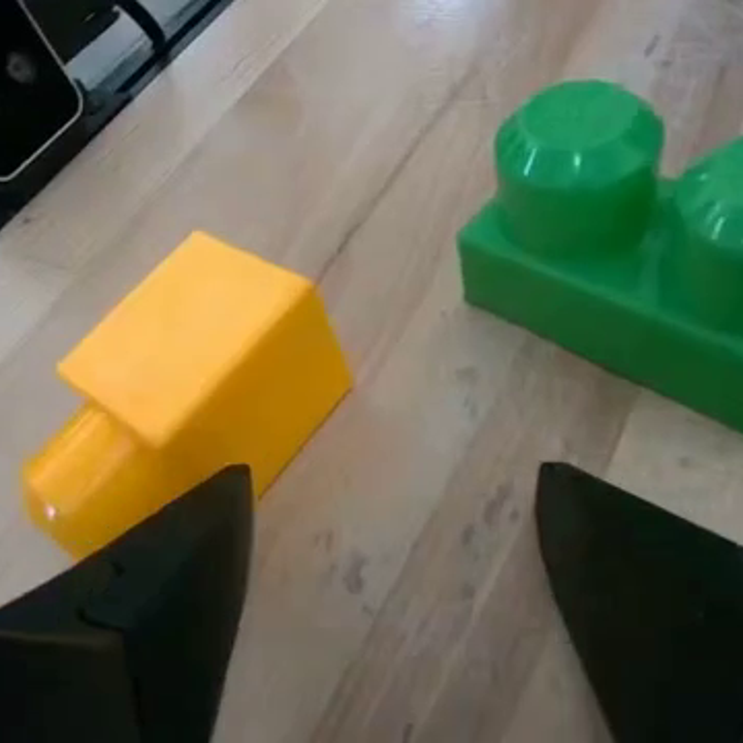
Prompt: If this image were rotated 180 degrees, on which side of the yellow brick near (207, 370) would the green plastic brick near (706, 277) be, right or left?
Response: left

Prompt: Picture this frame reflected across its vertical center line. On which side of the yellow brick near (207, 370), left or right, does the green plastic brick near (706, 277) land?
Response: left

